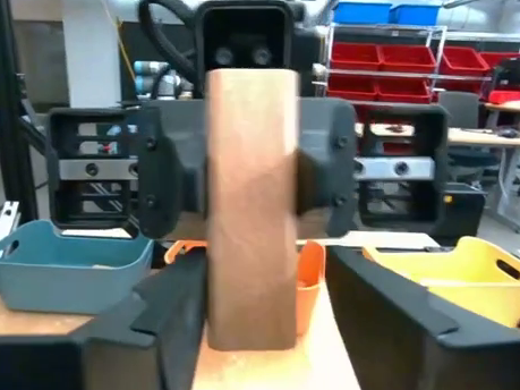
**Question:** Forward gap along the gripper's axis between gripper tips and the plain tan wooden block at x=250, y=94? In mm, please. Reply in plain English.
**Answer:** For the fingertips to be even with the plain tan wooden block, the arm must advance 6 millimeters.

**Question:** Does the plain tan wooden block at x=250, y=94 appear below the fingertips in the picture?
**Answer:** No.

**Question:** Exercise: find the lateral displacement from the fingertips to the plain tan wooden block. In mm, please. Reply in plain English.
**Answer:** The side offset from the fingertips to the plain tan wooden block works out to 6 millimeters to the left.

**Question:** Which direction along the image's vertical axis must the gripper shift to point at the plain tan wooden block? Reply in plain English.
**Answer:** In the gripper's camera frame, the direction toward the plain tan wooden block is up.

